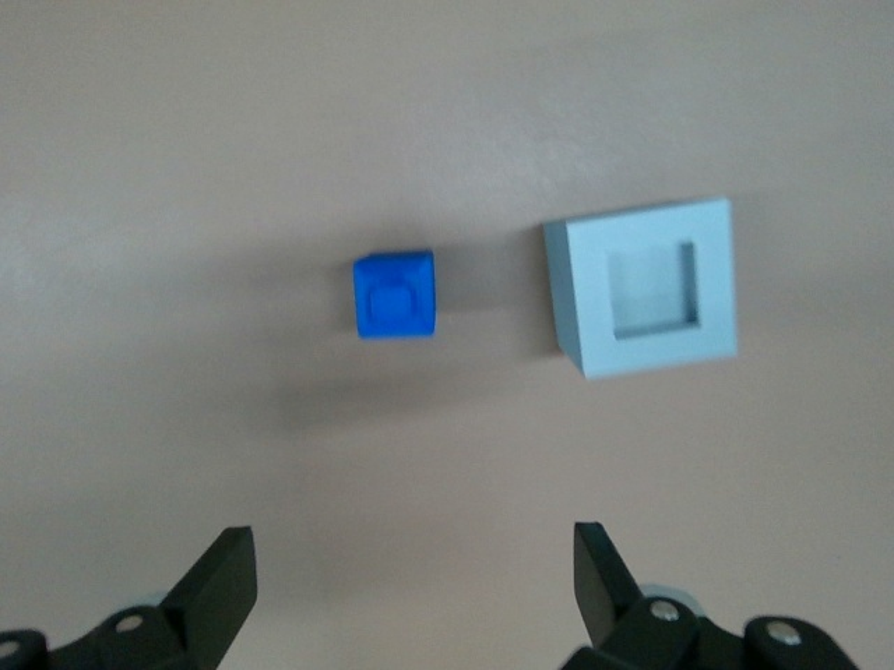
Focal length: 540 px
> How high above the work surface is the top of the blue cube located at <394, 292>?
7 cm
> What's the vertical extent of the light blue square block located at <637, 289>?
8 cm
